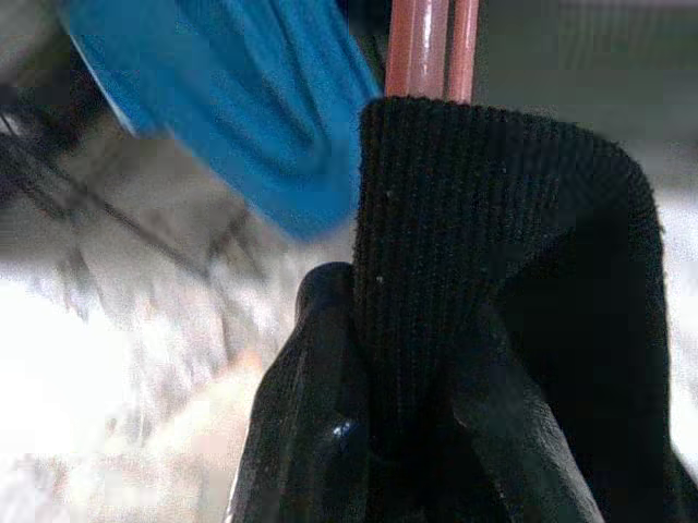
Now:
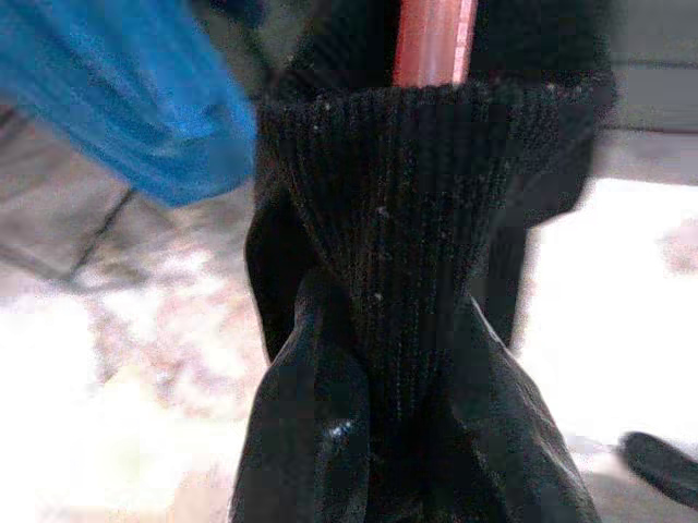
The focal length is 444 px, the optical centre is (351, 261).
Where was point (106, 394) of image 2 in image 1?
[228, 374]
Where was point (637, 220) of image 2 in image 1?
out of view
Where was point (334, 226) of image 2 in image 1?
moved
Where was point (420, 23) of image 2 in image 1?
moved
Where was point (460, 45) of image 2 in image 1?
moved
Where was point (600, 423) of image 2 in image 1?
out of view
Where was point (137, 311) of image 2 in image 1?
[259, 304]
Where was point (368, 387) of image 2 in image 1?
on the gripper
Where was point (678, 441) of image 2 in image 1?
out of view
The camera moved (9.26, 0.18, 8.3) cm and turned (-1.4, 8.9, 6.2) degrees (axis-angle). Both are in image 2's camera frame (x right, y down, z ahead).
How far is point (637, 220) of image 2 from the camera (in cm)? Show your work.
Same point in image 1: out of view, so can't triangulate
Estimated depth ~ 87.0 cm
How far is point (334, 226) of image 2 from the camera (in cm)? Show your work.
Same point in image 1: it moved, so can't triangulate
Estimated depth ~ 6.1 cm
